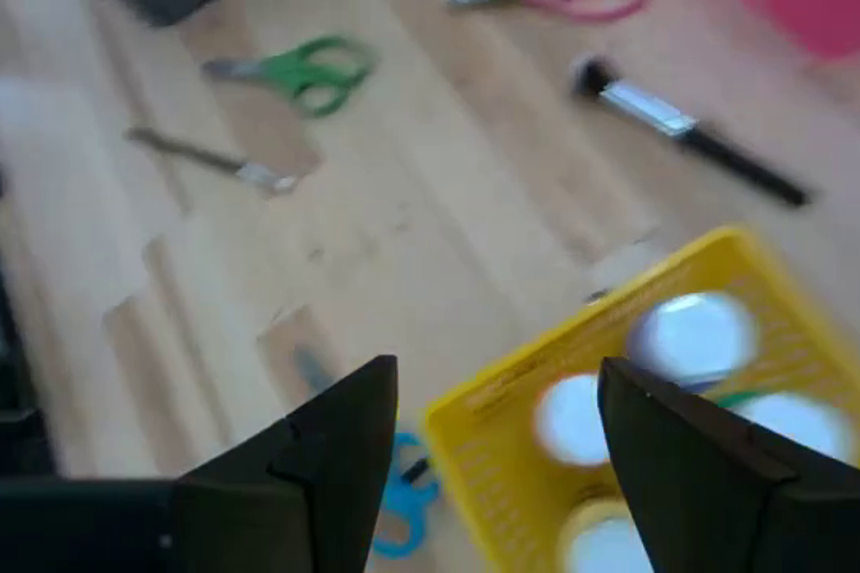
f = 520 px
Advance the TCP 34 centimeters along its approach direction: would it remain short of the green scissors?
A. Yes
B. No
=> B
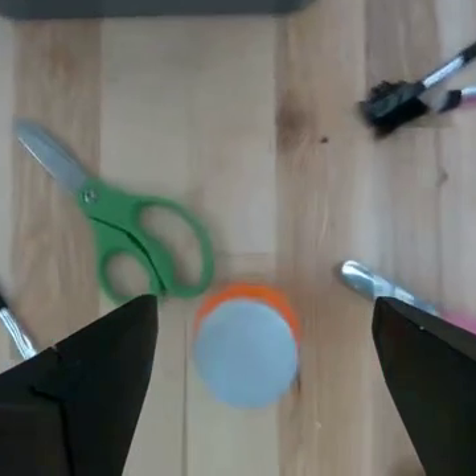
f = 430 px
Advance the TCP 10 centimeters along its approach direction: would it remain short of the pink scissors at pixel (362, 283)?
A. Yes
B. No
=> B
